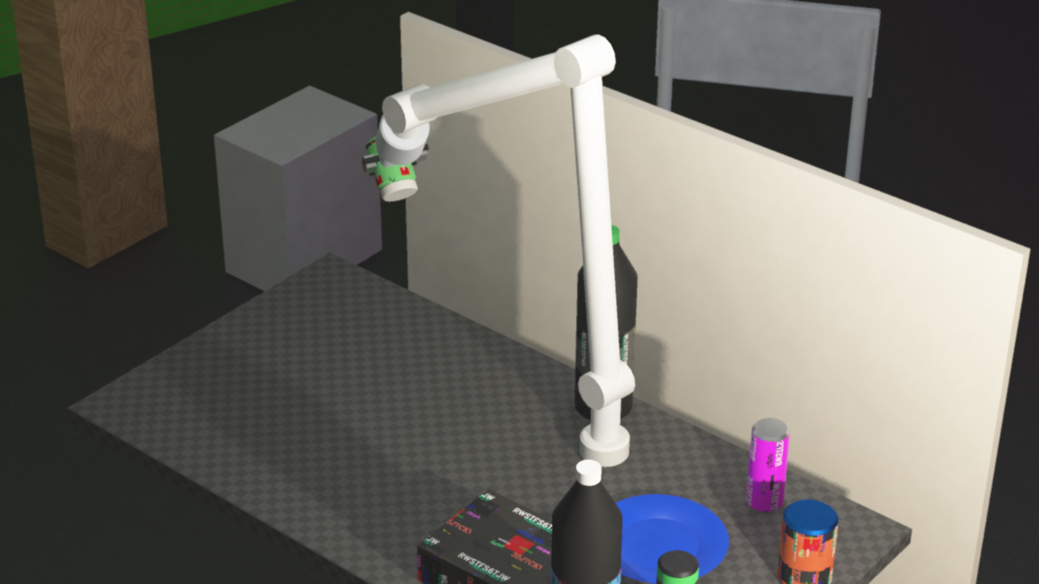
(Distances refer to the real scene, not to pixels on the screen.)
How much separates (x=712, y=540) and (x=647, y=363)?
1.963 ft

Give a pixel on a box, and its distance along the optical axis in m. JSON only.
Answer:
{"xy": [489, 546], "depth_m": 2.836}

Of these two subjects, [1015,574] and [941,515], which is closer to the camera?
[941,515]

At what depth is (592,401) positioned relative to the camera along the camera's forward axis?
119.21 inches

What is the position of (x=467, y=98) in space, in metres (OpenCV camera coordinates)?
(-0.071, -0.268, 2.930)

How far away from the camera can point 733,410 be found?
11.139 ft

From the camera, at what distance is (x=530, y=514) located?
289.2 centimetres

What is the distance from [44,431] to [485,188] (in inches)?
49.12

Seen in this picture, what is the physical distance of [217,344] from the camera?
333.7 cm

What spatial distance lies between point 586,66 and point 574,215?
2.257 ft

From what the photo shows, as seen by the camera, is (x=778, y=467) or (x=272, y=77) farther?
(x=272, y=77)

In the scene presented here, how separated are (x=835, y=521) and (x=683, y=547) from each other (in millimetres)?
230

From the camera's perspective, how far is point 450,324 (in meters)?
3.39

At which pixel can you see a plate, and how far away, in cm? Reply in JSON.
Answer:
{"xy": [668, 531], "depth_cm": 295.4}

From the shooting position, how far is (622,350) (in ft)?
10.20

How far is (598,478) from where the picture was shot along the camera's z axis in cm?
257.6

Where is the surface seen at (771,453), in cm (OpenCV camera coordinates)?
(34.9, 22.4, 293.3)

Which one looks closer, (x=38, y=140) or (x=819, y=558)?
(x=819, y=558)

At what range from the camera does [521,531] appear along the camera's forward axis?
9.389 feet
